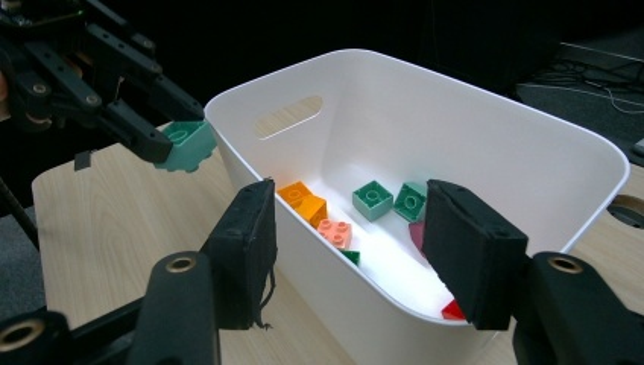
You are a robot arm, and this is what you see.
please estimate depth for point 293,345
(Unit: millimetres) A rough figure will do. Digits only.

267

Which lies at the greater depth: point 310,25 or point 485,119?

point 310,25

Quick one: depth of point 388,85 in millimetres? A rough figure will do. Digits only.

328

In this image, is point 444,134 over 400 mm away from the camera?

nope

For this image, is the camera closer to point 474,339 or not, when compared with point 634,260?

yep

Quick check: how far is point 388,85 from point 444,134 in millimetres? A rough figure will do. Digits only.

75

